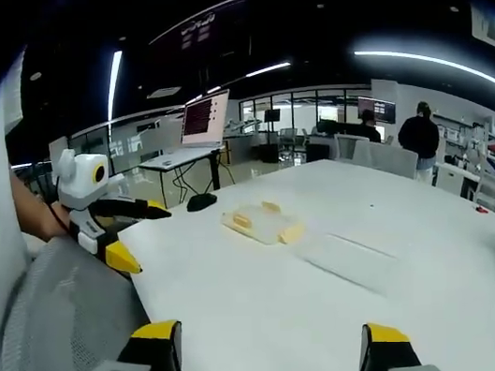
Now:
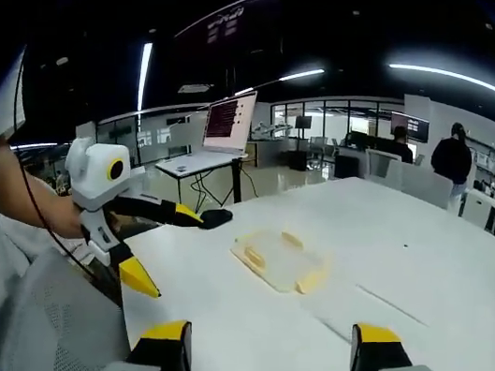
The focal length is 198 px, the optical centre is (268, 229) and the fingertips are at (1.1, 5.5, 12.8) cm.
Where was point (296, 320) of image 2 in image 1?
[284, 262]
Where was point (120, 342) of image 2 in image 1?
[134, 308]
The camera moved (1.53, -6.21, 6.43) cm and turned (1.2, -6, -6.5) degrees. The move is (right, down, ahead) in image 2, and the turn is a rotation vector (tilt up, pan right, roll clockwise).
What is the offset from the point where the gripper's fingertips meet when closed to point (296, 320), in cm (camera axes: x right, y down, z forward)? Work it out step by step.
In image 1: (284, 262)
Lens distortion: too large to triangulate
Depth ≈ 25.8 cm
Right of the camera ≈ 4.0 cm
Down from the camera ≈ 12.9 cm
Offset = (right, down, depth) - fingertips = (4.0, 12.9, 25.8) - (1.1, 5.5, 12.8) = (2.9, 7.4, 13.0) cm
Would closing now pinch that exact spot? no
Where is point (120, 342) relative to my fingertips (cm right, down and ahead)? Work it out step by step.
In image 1: (134, 308)
Lens distortion: too large to triangulate
Depth ≈ 19.3 cm
Right of the camera ≈ -21.7 cm
Down from the camera ≈ 16.5 cm
Offset = (right, down, depth) - fingertips = (-21.7, 16.5, 19.3) - (1.1, 5.5, 12.8) = (-22.8, 11.0, 6.5) cm
Would closing now pinch that exact spot? no
